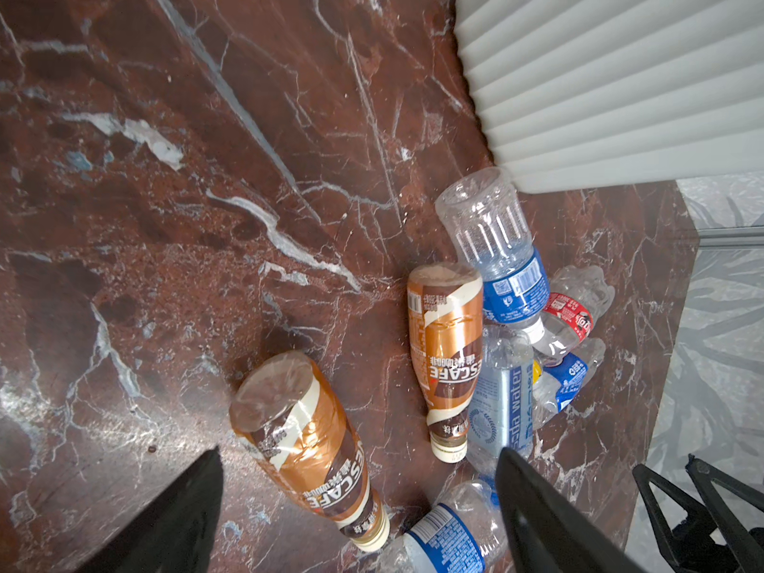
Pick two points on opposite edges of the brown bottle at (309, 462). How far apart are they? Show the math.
Real size ≈ 5.3 cm
Endpoints: (276, 482), (356, 434)
Size in pixels = √((356 − 276)² + (482 − 434)²) = 93 px
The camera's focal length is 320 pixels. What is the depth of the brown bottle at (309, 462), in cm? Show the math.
Distance from the camera = focal length × real size ÷ size in pixels = 320 × 5.3 ÷ 93 = 18.2 cm
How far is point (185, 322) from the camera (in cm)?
19.8
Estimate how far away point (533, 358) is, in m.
0.323
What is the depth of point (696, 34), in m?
0.171
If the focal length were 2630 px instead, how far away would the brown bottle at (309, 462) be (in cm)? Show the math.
Distance from the camera = focal length × real size ÷ size in pixels = 2630 × 5.3 ÷ 93 = 149.9 cm
